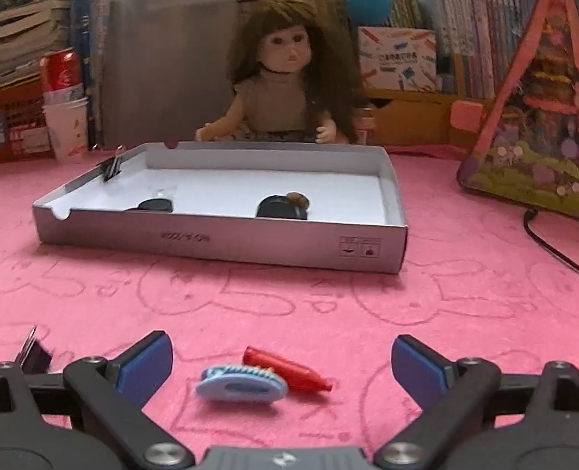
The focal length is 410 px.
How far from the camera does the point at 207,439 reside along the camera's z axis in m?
0.152

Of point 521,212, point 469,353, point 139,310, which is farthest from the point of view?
point 521,212

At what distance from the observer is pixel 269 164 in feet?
1.583

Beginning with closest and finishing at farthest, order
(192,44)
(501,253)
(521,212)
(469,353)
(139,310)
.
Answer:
(469,353), (139,310), (501,253), (521,212), (192,44)

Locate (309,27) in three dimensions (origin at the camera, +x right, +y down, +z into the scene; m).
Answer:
(0.026, -0.270, 0.480)

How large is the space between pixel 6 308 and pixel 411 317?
0.866 ft

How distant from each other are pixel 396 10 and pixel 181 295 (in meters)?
0.551

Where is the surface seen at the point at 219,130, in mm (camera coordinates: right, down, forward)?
(-93, -139, 523)

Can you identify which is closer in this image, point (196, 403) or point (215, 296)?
point (196, 403)

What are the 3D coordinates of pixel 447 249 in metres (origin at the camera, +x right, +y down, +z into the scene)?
(0.125, 0.011, 0.306)

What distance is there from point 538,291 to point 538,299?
0.034 feet

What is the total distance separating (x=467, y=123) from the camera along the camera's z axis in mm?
436

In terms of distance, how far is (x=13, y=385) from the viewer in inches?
2.71

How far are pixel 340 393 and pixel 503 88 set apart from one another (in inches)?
13.87

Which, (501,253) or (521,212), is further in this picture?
(521,212)

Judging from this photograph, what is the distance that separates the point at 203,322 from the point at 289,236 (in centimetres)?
8.3

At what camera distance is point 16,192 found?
452mm

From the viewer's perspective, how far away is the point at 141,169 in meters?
0.488

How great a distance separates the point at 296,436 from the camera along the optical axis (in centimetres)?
15.5

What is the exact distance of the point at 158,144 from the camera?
0.499 meters

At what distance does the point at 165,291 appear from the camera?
25.2 cm

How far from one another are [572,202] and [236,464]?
0.442 m

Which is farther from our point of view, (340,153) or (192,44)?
(192,44)
